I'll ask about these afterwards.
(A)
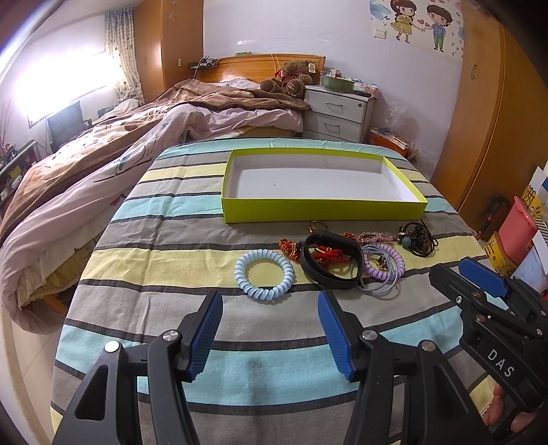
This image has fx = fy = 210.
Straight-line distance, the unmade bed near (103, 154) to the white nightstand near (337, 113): 1.226 m.
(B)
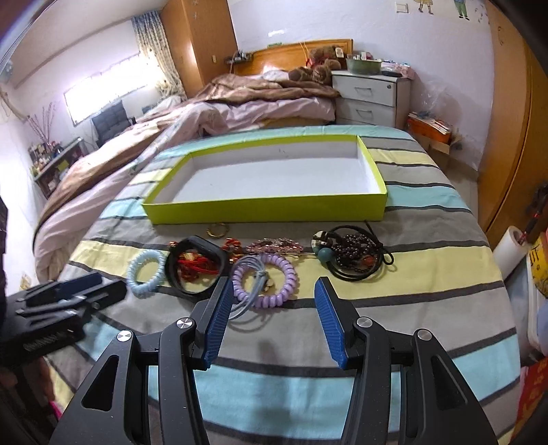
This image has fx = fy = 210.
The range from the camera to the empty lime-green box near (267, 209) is 0.202 m.
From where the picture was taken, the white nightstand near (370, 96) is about 0.888 m away.
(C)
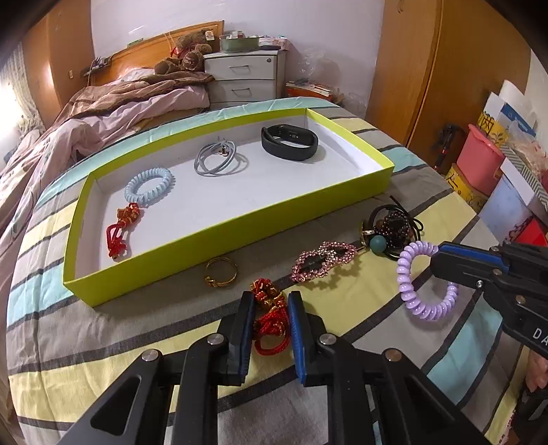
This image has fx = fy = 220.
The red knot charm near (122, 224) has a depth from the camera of 0.150 m.
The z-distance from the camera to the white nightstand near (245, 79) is 0.964 m.
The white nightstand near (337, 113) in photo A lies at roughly 1.056 m from the camera.
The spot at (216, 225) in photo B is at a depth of 0.228 m.
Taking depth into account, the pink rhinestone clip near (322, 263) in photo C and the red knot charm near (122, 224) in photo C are 0.161 m apart.
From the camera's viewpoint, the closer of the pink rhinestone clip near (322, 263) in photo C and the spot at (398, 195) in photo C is the pink rhinestone clip near (322, 263) in photo C.
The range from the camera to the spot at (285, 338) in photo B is 0.131 m.
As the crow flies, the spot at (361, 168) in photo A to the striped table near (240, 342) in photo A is 0.351 m.
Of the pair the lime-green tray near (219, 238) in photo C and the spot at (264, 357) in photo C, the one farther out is the lime-green tray near (219, 238) in photo C.
